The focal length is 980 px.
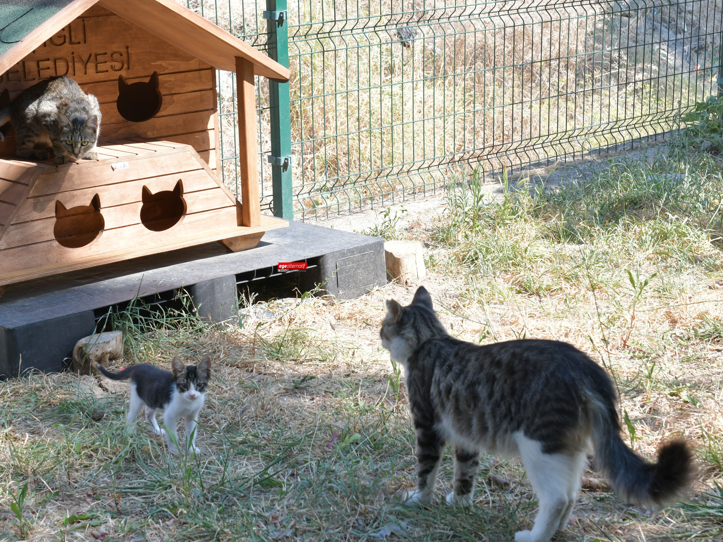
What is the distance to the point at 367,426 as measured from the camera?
13.3 feet

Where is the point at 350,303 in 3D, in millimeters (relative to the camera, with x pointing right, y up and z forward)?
(-68, -190, 5709)

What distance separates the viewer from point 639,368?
464cm

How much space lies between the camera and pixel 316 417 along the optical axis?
166 inches

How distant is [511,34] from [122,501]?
10.9 meters

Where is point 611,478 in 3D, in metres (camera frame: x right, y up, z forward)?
(0.71, -0.59, 2.86)

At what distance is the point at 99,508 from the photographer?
3427 millimetres

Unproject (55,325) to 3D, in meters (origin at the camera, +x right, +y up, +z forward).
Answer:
(-1.46, -0.26, 4.61)

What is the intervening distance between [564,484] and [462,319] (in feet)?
7.87

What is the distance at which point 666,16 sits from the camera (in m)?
16.7

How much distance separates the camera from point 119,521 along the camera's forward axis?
3.30 metres

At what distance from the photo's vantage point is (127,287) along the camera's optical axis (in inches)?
199

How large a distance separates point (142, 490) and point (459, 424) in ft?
3.93

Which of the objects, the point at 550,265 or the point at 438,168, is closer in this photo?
the point at 550,265

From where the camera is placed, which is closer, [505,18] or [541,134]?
[541,134]

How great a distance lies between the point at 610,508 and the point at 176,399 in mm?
1642

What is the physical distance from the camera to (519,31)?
13554 mm

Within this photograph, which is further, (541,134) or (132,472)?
(541,134)

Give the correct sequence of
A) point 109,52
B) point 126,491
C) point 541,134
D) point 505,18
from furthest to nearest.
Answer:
point 505,18, point 541,134, point 109,52, point 126,491

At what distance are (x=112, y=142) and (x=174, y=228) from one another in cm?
63

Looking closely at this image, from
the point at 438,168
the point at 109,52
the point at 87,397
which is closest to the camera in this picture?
the point at 87,397

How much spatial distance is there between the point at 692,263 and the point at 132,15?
365cm

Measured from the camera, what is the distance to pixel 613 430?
2.88 metres
